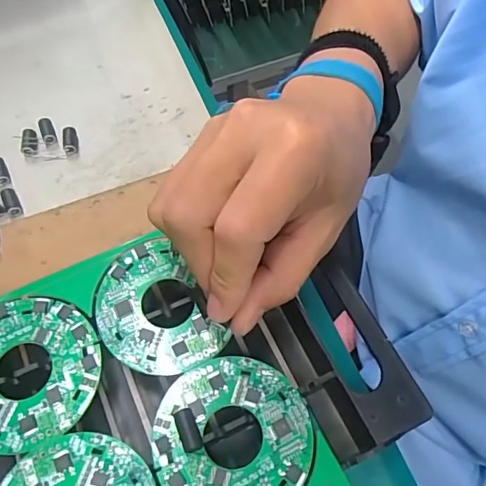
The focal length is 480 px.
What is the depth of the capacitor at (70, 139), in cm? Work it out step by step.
Opposite edges: (70, 126), (71, 154)
Actual size ≈ 1.9 cm
Apparent size = √((71 - 70)² + (154 - 126)²) = 28 px
Distance from the camera = focal length · actual size / apparent size = 480 · 1.9 / 28 = 32.6 cm
